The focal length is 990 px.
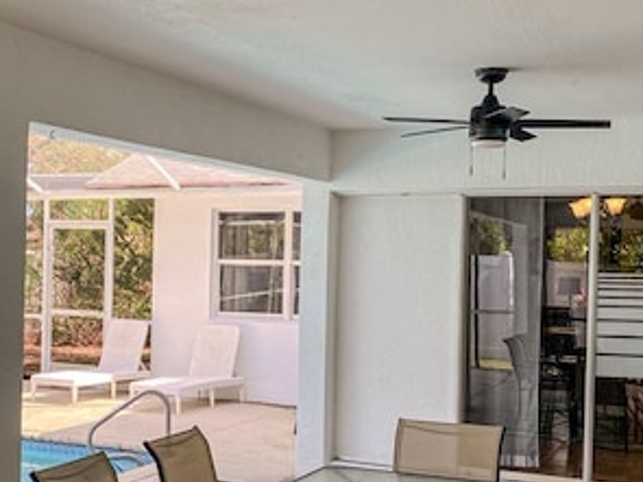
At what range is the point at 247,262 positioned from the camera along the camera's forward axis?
11342mm

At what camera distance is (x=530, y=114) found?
6.78 metres

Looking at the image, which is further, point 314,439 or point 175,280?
point 175,280

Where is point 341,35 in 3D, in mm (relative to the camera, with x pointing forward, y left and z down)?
(4437, -79, -904)

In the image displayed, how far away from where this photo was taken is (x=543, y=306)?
24.4 ft

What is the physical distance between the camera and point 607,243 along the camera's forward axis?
7297mm

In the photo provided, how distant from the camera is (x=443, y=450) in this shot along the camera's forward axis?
4.82 meters

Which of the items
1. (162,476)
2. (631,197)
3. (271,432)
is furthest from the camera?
(271,432)

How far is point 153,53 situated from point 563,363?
13.4 feet

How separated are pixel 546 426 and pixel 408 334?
1.18 m

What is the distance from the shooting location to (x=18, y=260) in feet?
13.3

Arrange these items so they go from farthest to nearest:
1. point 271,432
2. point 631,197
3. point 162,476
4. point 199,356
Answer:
point 199,356 → point 271,432 → point 631,197 → point 162,476

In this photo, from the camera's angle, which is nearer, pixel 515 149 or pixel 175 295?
pixel 515 149

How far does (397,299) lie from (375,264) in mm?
320

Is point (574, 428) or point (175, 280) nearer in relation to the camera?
point (574, 428)

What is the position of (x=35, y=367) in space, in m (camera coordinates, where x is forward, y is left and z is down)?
(13.07, 3.89, 1.73)

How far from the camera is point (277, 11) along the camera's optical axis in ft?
13.1

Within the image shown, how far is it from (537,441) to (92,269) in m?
6.73

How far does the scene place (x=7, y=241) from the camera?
13.2ft

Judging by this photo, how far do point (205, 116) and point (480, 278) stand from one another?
2819 mm

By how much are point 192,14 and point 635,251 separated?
4.34m

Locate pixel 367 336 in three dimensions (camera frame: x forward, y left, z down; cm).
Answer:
(777, -35, 75)

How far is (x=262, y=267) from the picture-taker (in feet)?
37.1
